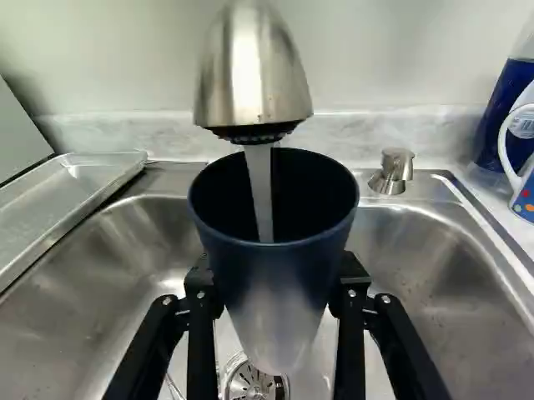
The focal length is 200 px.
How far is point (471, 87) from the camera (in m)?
0.30
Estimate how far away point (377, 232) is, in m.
0.30
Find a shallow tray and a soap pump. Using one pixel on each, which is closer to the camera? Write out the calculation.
Shallow tray: pixel (62, 195), depth ≈ 35.1 cm
Soap pump: pixel (391, 170), depth ≈ 28.3 cm
Depths: 28.3 < 35.1
Closer to the camera: soap pump
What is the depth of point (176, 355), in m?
0.34
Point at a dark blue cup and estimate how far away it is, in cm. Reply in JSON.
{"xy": [272, 263], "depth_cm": 7.2}
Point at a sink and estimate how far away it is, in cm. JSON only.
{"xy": [108, 276], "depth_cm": 32.0}
